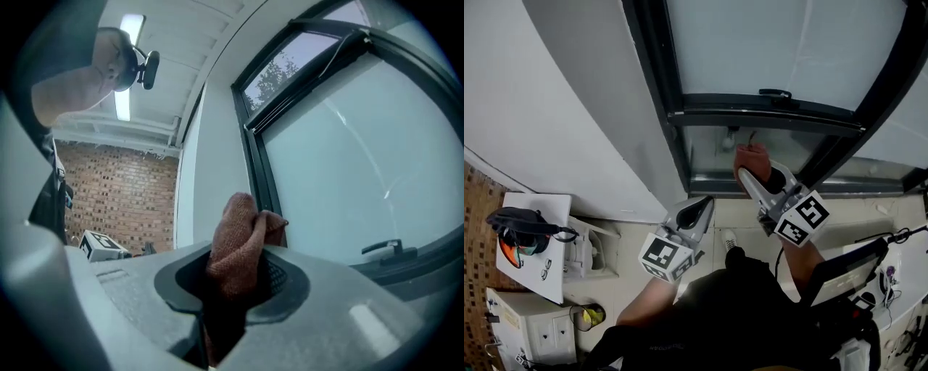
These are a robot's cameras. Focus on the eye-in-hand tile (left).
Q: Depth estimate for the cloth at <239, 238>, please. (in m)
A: Roughly 0.079 meters.
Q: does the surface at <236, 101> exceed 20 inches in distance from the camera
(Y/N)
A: Y.
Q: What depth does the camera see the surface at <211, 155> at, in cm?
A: Roughly 49.7 centimeters.
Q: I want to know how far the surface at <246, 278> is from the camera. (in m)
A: Roughly 0.067 meters.
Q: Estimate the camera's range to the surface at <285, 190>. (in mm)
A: Roughly 482 millimeters.
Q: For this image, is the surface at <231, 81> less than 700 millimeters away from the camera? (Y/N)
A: N.
